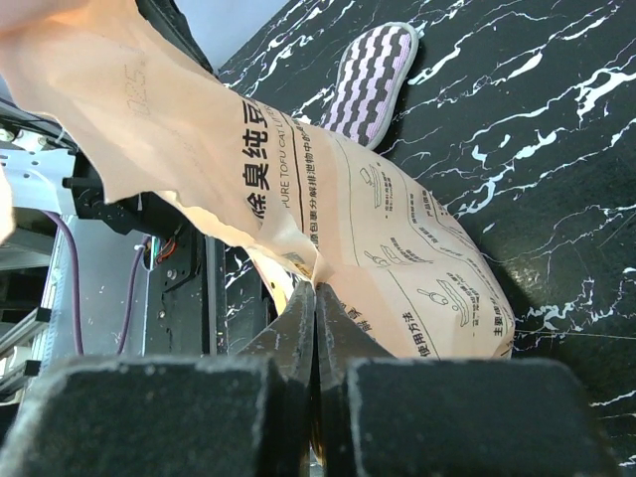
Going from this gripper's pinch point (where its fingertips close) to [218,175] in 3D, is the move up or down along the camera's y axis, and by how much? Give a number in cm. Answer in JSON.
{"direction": "up", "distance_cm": 4.3}

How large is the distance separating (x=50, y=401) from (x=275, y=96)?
0.52m

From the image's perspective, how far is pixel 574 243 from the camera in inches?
9.57

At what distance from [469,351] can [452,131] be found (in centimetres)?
21.9

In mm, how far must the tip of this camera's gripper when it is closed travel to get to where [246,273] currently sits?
301

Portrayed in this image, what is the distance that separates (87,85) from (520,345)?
0.860ft

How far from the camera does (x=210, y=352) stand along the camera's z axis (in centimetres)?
45.2

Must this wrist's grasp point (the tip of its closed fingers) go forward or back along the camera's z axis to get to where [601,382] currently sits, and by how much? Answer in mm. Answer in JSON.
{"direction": "forward", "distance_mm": 65}

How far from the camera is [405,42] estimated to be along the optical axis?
1.218ft

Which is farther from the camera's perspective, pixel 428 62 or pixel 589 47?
pixel 428 62

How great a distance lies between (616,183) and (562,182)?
0.096 feet

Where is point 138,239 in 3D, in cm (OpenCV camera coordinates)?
(-30.2, -0.5, 63.8)

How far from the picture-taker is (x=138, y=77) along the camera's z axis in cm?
13.1

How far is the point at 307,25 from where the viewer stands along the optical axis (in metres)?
0.52

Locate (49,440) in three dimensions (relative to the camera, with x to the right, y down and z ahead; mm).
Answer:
(-21, 15, 30)

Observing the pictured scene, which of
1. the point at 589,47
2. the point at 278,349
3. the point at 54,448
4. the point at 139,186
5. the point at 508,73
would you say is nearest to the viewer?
the point at 54,448

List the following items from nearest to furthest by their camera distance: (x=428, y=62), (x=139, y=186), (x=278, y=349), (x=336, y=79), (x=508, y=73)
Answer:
(x=278, y=349) < (x=139, y=186) < (x=508, y=73) < (x=428, y=62) < (x=336, y=79)

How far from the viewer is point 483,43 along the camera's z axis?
331 millimetres

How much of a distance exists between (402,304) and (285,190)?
0.07 meters

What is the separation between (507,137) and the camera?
0.29 meters

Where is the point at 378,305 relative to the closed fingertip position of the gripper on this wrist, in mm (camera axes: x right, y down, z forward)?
(23, 5, 1)

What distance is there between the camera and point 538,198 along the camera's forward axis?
0.27 m

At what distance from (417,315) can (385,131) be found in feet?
0.80

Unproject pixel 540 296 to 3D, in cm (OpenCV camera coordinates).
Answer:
(13.9, 3.4, 24.6)

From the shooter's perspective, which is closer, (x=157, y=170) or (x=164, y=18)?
(x=157, y=170)

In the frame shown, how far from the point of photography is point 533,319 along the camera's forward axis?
245 mm

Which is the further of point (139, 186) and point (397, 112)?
point (397, 112)
